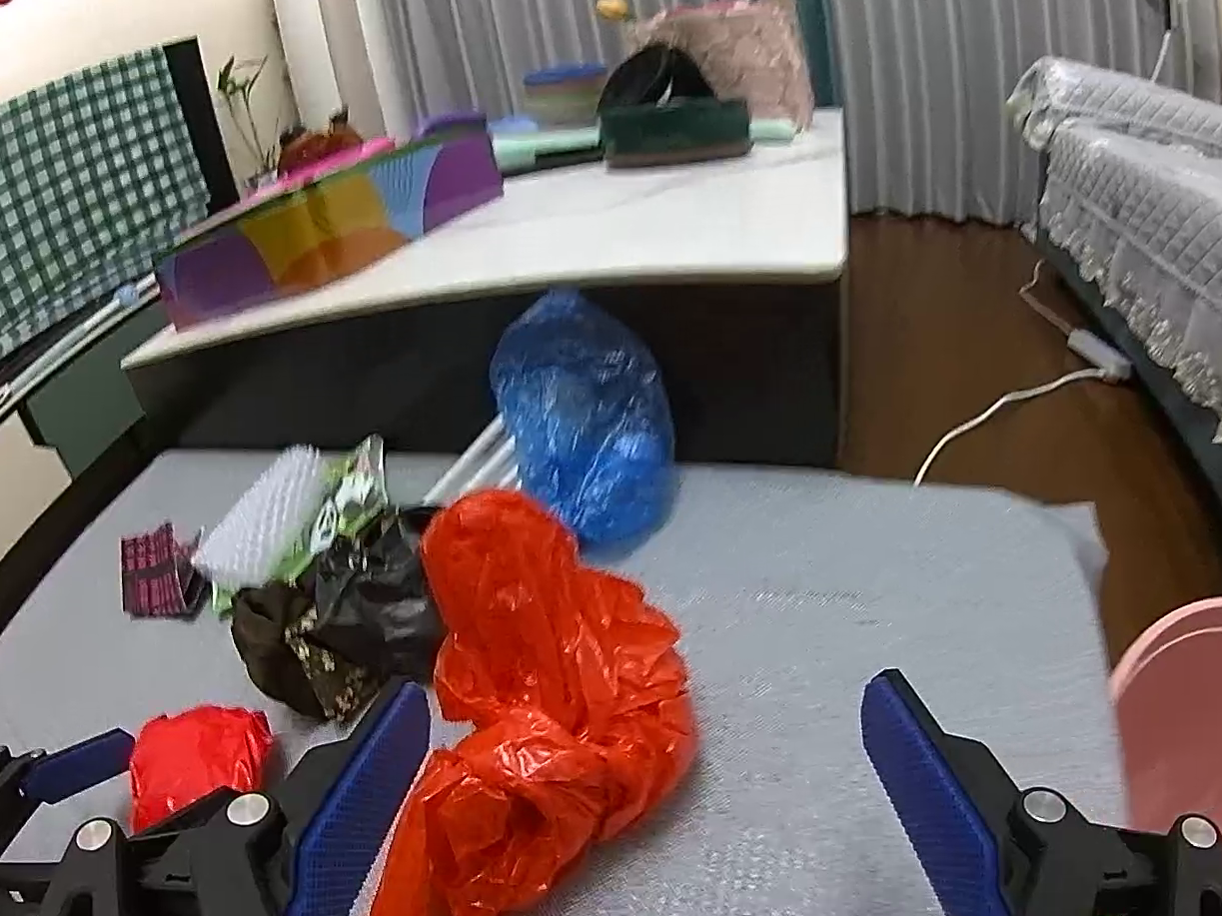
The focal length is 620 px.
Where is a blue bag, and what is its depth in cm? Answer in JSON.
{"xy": [589, 429], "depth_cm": 25.4}
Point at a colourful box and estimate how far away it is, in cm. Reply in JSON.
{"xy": [324, 229], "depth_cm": 31.7}
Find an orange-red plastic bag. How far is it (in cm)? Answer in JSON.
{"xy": [544, 688], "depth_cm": 14.8}
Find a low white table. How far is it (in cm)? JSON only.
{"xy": [604, 239], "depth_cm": 28.9}
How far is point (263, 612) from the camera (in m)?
0.209
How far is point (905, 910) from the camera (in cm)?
13.2
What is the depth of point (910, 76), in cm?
139.6
